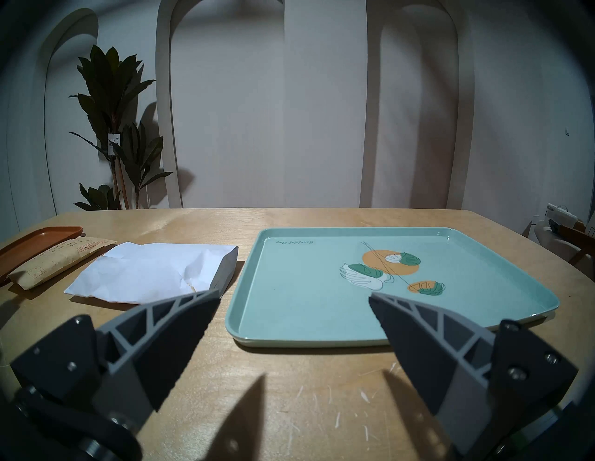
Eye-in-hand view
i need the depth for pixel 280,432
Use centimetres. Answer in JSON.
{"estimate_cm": 10.9}

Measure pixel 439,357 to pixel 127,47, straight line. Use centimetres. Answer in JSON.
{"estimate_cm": 194.0}

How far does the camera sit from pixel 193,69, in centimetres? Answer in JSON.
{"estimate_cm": 136.8}

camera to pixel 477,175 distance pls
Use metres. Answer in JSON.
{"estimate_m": 1.470}

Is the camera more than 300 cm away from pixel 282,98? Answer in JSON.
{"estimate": false}

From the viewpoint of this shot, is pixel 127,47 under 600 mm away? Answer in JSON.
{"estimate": false}

